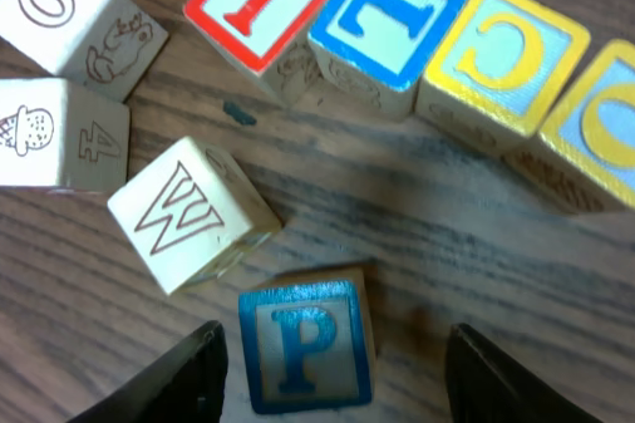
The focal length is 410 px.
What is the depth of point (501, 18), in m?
0.10
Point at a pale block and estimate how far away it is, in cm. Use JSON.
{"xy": [49, 128], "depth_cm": 11.1}
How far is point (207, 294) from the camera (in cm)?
13.2
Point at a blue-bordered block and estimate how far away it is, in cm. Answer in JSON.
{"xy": [392, 9], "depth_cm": 10.0}
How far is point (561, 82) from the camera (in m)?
0.09
